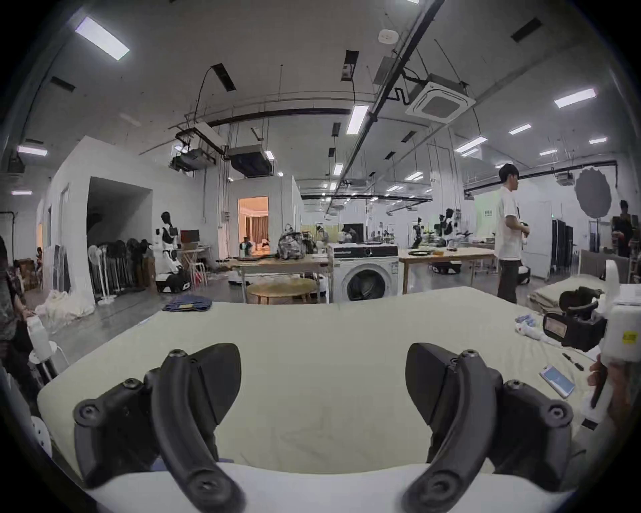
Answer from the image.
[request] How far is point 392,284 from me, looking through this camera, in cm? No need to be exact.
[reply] It's about 164 cm away.
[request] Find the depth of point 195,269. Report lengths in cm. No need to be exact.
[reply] It's about 387 cm away.
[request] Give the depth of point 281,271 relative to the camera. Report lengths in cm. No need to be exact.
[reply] Looks like 170 cm.
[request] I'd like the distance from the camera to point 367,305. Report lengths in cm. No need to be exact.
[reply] Its depth is about 103 cm.
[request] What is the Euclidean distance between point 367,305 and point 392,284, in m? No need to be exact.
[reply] Around 0.73 m.
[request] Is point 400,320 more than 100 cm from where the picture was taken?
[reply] No.
